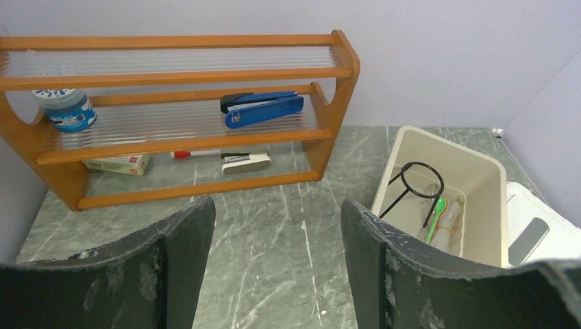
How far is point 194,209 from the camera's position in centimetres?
11.8

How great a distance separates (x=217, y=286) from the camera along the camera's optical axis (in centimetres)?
50.8

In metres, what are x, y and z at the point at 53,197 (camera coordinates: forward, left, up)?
(0.569, 0.461, -0.061)

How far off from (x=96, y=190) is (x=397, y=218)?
621mm

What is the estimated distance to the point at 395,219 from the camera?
2.055 feet

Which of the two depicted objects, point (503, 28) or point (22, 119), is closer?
point (22, 119)

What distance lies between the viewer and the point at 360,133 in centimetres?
78.6

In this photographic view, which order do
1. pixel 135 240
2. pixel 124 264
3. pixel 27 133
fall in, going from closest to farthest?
pixel 124 264 → pixel 135 240 → pixel 27 133

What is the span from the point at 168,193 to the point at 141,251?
54.6cm

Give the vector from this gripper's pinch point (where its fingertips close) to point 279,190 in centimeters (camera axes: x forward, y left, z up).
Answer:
(49.5, 1.7, -3.4)

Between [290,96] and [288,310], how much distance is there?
0.380 meters

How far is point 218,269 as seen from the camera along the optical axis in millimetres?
527

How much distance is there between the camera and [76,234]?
20.96 inches

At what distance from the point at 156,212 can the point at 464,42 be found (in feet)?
2.413

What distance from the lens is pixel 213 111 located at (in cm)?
55.7

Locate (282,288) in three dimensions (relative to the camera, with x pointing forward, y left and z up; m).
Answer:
(0.520, 0.013, -0.216)

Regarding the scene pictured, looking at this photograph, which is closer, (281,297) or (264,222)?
(281,297)

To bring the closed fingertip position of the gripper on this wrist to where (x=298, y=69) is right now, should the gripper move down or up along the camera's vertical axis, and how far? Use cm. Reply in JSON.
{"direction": "up", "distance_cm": 15.9}

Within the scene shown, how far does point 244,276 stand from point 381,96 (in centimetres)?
52.4

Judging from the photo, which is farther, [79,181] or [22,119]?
[79,181]

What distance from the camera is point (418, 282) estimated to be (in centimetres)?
6.0

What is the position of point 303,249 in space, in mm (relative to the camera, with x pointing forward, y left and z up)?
(569, -27, -159)

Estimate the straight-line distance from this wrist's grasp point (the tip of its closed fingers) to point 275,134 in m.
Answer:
0.389

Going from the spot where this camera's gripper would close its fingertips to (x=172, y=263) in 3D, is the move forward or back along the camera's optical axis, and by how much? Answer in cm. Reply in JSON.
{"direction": "back", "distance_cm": 5.5}

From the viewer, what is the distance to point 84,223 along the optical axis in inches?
21.48

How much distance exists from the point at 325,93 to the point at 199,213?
2.031 feet

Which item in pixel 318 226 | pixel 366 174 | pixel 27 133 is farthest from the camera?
pixel 366 174
